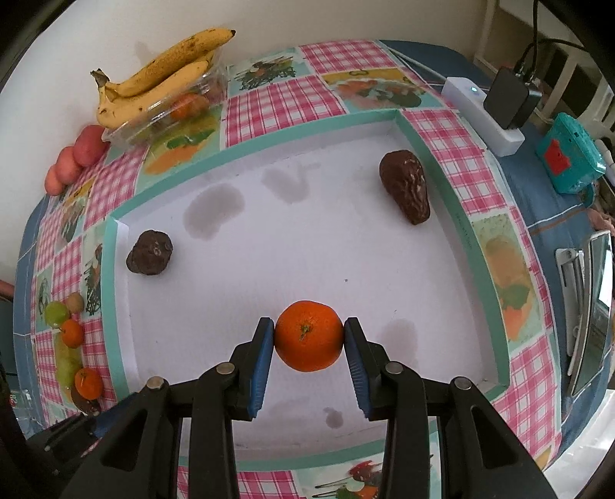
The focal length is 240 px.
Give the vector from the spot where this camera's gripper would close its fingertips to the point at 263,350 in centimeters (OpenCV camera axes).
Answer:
(-1.8, -0.2, -4.1)

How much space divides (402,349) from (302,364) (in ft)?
0.24

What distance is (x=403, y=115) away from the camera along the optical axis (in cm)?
15.5

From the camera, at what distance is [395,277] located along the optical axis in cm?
15.4

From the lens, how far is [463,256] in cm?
14.1

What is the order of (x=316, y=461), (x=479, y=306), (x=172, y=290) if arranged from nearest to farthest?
(x=316, y=461), (x=479, y=306), (x=172, y=290)

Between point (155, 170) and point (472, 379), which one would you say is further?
point (155, 170)

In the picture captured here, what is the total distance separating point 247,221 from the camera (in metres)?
0.18

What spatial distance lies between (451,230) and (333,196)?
3.68 inches

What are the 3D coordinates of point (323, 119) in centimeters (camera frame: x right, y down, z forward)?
(1.4, -11.6, 16.4)

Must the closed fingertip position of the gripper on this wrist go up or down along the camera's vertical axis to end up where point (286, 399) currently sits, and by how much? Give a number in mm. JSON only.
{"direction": "down", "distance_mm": 57}

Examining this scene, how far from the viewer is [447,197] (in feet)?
0.47

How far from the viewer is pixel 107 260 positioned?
0.548ft

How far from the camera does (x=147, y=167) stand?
0.22 m

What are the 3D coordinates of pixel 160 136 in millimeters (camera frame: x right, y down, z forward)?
(-201, -175, 243)

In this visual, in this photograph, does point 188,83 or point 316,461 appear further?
point 188,83

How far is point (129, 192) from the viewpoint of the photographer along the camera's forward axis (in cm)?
21.5

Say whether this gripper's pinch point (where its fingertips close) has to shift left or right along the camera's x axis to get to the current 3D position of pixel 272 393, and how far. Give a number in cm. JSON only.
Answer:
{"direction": "left", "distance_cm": 2.5}

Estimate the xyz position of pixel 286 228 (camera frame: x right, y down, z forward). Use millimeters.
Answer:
(-15, -26, 174)

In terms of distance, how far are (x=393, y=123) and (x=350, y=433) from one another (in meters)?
0.25

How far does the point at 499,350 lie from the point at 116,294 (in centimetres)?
31.8

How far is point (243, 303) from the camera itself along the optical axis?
0.16 meters

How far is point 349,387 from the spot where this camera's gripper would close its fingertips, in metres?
0.06

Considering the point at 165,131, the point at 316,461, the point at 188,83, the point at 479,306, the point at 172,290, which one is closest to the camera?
the point at 316,461

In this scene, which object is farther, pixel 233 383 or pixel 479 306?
pixel 479 306

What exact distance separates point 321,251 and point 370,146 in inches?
4.16

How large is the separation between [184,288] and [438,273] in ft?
0.64
